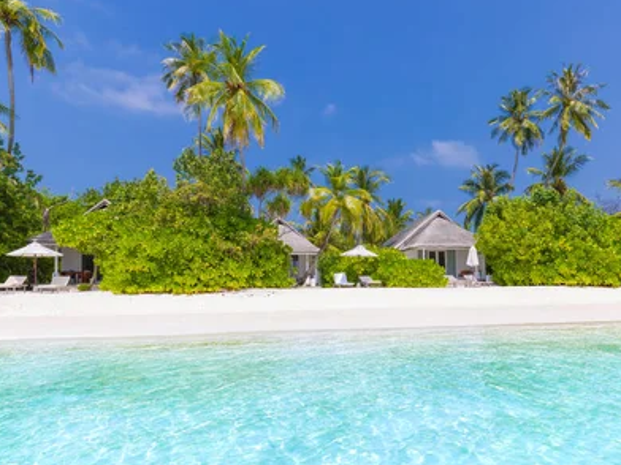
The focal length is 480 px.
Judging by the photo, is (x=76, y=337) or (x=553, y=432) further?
(x=76, y=337)

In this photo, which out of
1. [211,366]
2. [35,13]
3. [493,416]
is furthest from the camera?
[35,13]

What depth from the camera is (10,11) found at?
69.3 ft

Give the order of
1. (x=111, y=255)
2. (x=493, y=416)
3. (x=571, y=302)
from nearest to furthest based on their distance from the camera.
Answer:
(x=493, y=416) < (x=571, y=302) < (x=111, y=255)

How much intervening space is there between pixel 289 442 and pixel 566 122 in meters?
28.1

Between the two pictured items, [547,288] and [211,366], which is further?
[547,288]

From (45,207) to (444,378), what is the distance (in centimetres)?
2592

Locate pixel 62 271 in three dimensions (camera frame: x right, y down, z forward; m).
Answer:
(-10.70, 1.67, 21.68)

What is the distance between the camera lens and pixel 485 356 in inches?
314

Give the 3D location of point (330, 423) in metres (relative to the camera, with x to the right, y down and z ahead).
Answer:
(0.21, 1.99, 5.10)

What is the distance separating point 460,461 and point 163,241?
13.9 m

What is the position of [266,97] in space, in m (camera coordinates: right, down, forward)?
(-1.76, -5.53, 19.80)

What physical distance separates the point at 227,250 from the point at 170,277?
206 cm

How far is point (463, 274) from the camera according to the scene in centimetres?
2332

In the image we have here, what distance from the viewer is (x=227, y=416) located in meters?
5.38

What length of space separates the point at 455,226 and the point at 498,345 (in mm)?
17383

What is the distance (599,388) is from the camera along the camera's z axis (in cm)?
606

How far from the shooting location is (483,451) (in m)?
4.32

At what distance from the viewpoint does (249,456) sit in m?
4.36

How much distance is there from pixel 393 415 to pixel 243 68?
57.1ft

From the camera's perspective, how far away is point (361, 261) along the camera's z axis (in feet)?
66.7

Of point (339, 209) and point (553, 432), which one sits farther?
point (339, 209)

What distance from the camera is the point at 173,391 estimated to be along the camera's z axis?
6.37 m
